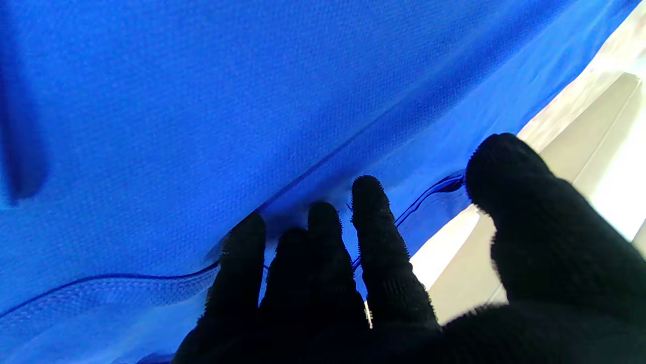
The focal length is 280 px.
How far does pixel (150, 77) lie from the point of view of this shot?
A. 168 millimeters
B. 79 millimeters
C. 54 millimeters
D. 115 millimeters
B
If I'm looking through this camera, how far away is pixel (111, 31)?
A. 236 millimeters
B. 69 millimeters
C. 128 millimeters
B
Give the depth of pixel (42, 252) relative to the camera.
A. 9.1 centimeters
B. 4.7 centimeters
A
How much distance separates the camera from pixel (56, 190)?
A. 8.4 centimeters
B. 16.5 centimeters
A
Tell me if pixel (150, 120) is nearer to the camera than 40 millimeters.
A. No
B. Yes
A
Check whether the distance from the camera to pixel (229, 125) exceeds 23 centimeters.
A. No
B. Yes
A
